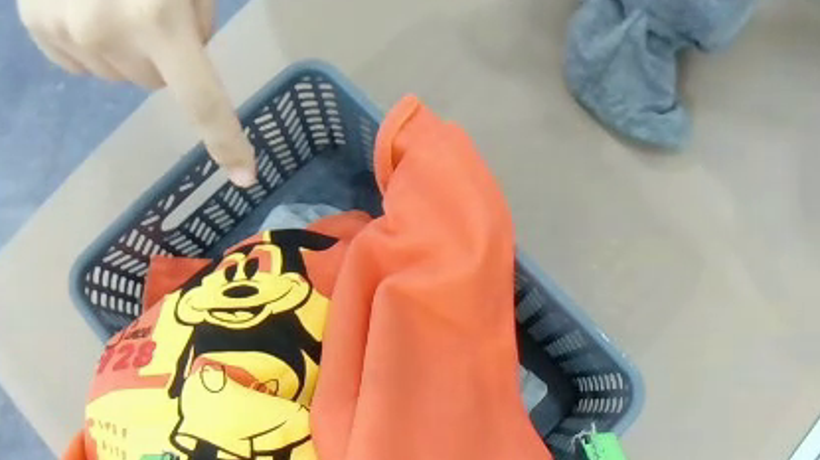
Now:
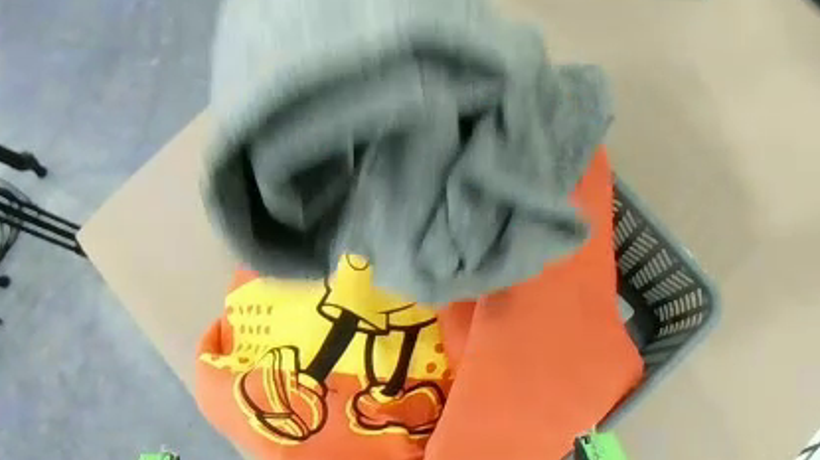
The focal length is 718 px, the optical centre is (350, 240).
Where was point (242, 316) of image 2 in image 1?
[102, 432]
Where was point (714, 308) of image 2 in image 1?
[635, 397]
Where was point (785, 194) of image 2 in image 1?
[719, 238]
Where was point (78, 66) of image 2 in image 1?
out of view
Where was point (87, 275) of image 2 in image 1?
hidden
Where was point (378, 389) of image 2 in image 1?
out of view
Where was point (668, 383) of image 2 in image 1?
hidden
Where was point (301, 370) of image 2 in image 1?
out of view
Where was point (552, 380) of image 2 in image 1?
out of view
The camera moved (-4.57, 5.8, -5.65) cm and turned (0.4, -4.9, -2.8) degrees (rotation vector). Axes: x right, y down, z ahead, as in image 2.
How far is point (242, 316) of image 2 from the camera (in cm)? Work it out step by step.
Same point in image 1: (102, 432)
Lens distortion: too large to triangulate
Depth ≈ 45.5 cm
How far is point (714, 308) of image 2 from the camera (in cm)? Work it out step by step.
Same point in image 1: (635, 397)
Lens distortion: too large to triangulate
Depth ≈ 42.7 cm
